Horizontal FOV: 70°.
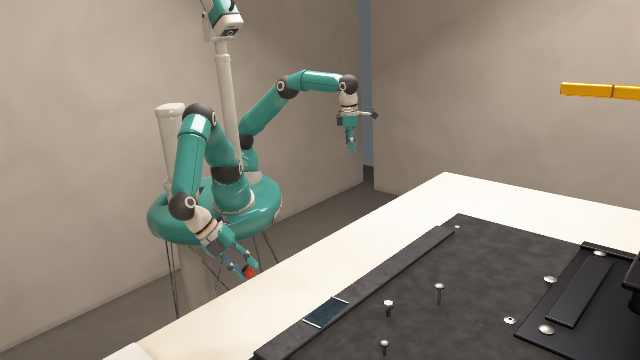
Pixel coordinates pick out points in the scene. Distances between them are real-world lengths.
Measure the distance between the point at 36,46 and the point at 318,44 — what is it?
1.95 metres

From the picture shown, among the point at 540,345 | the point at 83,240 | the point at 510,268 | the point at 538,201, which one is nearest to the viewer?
the point at 540,345

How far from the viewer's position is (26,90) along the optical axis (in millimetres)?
2192

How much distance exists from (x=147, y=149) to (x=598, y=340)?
2.38 metres

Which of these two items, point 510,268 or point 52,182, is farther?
point 52,182

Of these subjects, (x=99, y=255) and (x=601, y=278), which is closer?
(x=601, y=278)

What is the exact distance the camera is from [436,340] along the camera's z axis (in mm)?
1158

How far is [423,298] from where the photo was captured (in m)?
1.33

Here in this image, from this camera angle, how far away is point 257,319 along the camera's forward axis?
1.29 m

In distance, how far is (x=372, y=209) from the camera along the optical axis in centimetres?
370.9

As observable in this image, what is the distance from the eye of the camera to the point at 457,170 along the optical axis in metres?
3.48

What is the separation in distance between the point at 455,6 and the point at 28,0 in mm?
2502

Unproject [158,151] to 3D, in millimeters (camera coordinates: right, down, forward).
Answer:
(-963, -170, 2747)

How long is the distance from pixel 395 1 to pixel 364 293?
2.70 metres

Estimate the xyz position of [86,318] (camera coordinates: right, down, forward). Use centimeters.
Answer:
(-129.8, 77.0, 256.0)

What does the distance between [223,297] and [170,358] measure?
0.27 meters

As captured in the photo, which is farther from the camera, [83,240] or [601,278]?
[83,240]

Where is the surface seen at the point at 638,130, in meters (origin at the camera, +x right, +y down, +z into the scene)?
(1.806, -0.281, 2.612)

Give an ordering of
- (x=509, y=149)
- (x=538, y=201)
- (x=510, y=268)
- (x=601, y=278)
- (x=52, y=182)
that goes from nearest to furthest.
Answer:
(x=601, y=278), (x=510, y=268), (x=538, y=201), (x=52, y=182), (x=509, y=149)

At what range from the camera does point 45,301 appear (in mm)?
2443

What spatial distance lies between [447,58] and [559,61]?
745mm

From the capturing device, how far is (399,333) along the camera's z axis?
3.908 feet

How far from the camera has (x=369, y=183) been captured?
4.26m
